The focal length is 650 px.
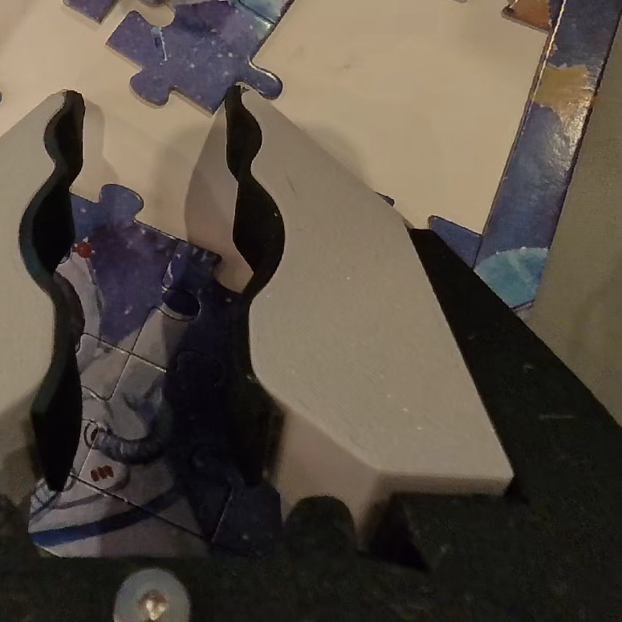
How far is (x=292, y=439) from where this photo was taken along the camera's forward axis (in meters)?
0.07

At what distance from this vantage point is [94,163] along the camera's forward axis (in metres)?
0.14

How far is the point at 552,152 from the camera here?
0.16 m

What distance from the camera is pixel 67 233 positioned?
100 mm

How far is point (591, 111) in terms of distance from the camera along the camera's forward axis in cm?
16.3

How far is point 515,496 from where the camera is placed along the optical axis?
0.07 m
